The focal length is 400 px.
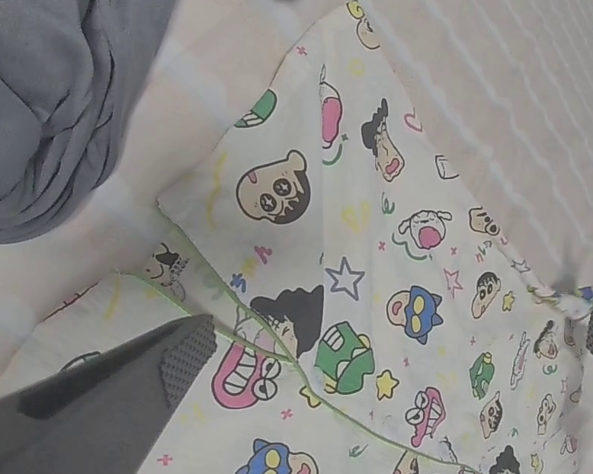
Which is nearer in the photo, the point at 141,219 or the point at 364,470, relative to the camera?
the point at 141,219

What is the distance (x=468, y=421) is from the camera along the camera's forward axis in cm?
34.9

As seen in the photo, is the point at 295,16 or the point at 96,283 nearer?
the point at 96,283

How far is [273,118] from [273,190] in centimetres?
4.4

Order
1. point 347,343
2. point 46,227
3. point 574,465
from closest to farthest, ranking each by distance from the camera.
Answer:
point 46,227 < point 347,343 < point 574,465

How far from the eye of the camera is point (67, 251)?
193mm

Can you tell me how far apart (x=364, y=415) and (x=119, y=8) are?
0.934 ft

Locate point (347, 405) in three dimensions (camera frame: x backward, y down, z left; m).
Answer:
(-0.272, 0.116, -0.031)

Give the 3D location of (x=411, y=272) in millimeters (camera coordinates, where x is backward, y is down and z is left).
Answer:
(-306, 30, -87)

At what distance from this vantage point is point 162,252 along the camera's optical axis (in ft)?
0.707

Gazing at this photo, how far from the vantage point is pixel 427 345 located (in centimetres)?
31.7

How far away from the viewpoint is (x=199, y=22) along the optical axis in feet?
0.706

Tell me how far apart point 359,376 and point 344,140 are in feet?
0.540

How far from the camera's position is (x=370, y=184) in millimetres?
284

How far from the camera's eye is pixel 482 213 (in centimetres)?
34.1

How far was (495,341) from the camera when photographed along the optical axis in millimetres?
365

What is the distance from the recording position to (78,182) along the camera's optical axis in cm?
17.7

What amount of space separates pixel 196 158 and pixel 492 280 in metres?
0.290

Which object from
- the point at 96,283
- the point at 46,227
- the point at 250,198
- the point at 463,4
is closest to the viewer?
the point at 46,227

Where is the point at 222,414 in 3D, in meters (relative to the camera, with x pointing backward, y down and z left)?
(-0.228, 0.100, 0.044)

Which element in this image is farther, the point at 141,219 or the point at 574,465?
the point at 574,465

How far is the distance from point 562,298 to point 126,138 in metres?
0.492

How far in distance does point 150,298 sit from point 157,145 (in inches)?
3.08
